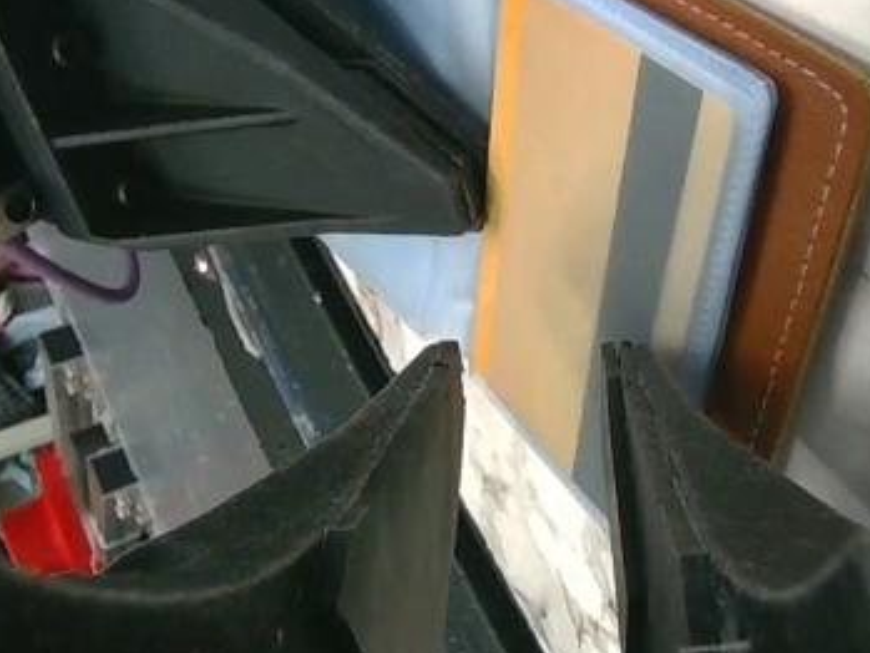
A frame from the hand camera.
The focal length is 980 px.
Input: Which one's nearer to the gripper jaws — the reddish-brown leather fold-open card holder at x=818, y=205 or the tan-orange plastic credit card at x=557, y=205? Answer in a sentence.
Output: Relative to the fingertips, the closer of the reddish-brown leather fold-open card holder at x=818, y=205 and the tan-orange plastic credit card at x=557, y=205 is the tan-orange plastic credit card.
